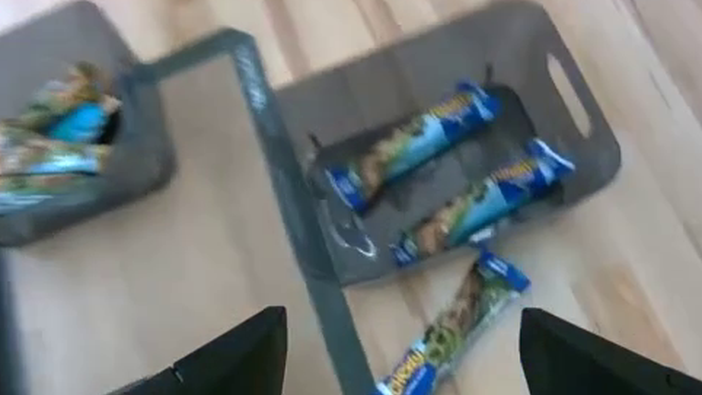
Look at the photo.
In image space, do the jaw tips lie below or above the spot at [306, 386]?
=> above
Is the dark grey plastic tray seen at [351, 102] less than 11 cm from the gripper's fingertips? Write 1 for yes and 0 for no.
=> 0
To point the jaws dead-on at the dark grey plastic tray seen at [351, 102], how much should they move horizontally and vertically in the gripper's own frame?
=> left: 1.8 cm; up: 3.5 cm
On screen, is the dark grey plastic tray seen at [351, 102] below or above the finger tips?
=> above
